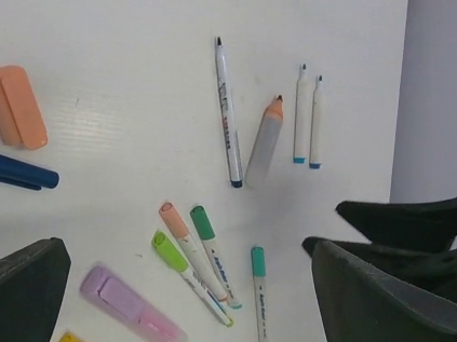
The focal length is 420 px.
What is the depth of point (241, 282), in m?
0.431
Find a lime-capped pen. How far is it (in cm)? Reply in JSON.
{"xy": [161, 243], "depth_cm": 32.9}
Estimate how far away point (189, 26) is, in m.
0.337
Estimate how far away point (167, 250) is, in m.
0.334
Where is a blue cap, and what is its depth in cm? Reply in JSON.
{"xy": [3, 169], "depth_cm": 22.9}
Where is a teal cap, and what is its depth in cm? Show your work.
Pixel: (200, 219)
Endpoints: (195, 206), (208, 239)
Size in the image = √((208 - 195)² + (239 - 206)²) = 35 px
True size ≈ 3.2 cm
Depth = focal length × true size / size in the image = 420 × 3.2 / 35 = 38.4 cm
